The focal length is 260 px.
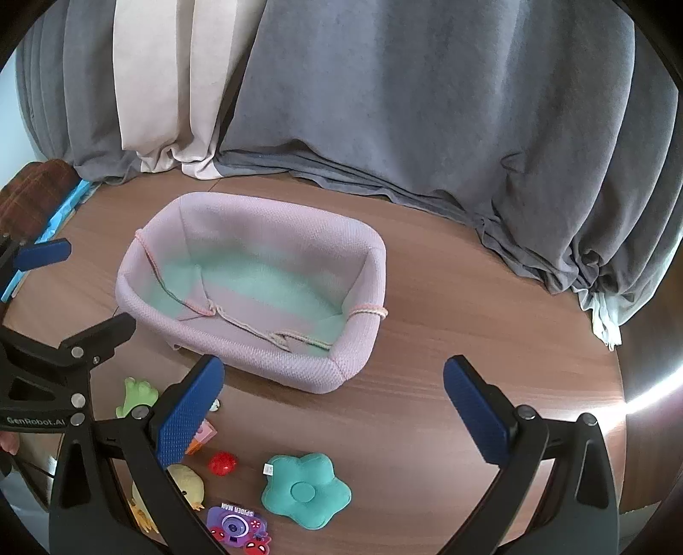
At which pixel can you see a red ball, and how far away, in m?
[222,462], 0.167 m

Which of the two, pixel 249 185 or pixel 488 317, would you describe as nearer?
pixel 488 317

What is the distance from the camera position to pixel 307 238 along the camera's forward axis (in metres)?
0.24

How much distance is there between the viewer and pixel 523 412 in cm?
6.1

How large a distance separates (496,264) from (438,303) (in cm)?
17.1

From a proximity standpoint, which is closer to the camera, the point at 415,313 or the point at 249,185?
the point at 415,313

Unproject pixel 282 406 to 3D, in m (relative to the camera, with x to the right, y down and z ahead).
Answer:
(-0.052, 0.128, 0.236)

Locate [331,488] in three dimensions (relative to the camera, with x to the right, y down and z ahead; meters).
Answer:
(-0.003, 0.180, 0.172)

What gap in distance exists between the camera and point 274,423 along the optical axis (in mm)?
224

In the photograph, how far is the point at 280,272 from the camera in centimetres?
27.8

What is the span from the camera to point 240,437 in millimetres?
208

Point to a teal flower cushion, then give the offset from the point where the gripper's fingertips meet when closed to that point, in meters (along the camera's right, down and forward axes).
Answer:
[305, 488], offset (-0.025, 0.142, 0.039)

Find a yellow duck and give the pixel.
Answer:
[187,487]

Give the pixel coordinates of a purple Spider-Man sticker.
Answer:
(237, 527)

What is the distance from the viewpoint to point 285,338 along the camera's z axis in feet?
0.85

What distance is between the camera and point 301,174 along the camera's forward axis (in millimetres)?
468

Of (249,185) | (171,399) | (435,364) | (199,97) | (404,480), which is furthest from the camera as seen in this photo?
(249,185)

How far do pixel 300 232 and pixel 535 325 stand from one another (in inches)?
15.18

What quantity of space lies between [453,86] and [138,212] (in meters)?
0.56

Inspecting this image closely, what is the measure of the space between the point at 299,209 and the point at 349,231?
5.1 cm

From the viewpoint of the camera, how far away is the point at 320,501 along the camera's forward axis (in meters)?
0.16
